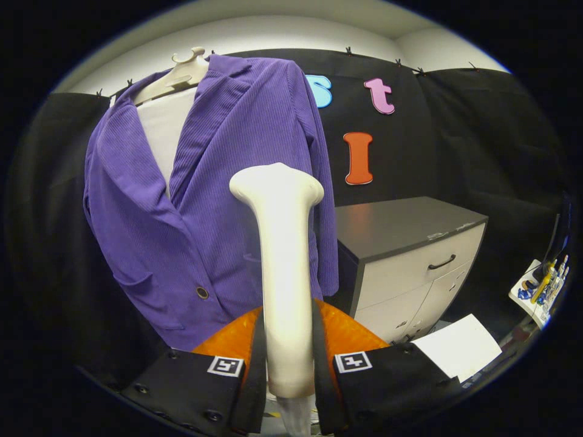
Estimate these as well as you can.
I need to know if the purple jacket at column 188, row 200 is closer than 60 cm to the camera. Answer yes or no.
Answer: yes
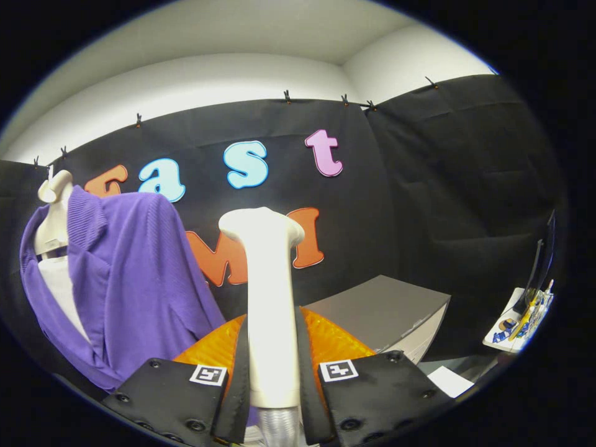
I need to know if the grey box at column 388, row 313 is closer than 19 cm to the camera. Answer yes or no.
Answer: no
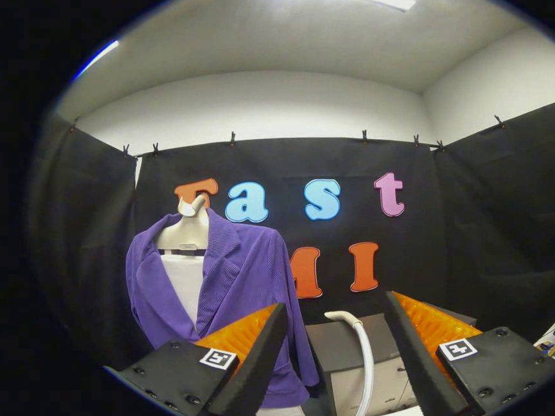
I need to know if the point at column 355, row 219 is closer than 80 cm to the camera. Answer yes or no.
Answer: no
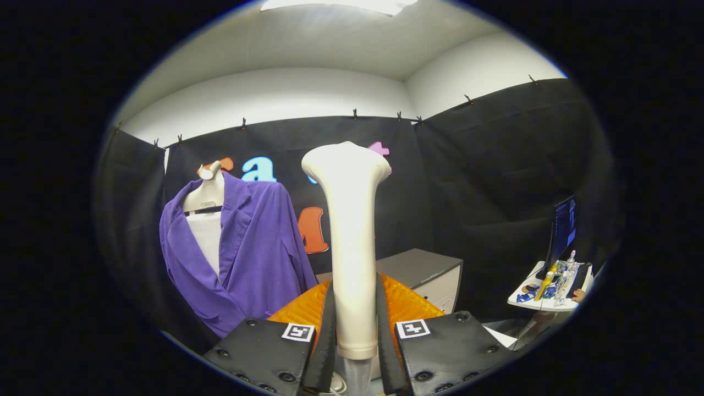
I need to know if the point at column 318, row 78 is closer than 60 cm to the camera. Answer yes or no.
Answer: no
